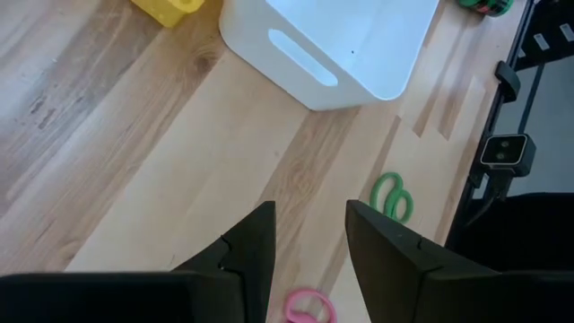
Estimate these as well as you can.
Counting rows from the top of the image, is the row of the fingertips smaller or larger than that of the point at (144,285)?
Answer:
smaller
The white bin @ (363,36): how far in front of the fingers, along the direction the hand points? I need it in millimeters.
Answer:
227mm
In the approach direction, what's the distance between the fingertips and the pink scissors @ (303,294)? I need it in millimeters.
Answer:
102mm
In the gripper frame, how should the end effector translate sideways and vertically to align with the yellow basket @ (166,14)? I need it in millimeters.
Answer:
91mm to the left, 83mm up
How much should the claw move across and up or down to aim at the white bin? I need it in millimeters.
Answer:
66mm to the right, 78mm up
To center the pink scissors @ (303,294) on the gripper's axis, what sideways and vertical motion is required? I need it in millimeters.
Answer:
2mm to the right, 138mm down
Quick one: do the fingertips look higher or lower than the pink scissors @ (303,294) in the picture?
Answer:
higher
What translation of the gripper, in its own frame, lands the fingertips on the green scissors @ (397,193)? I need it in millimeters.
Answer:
104mm to the right, 77mm down, 181mm forward
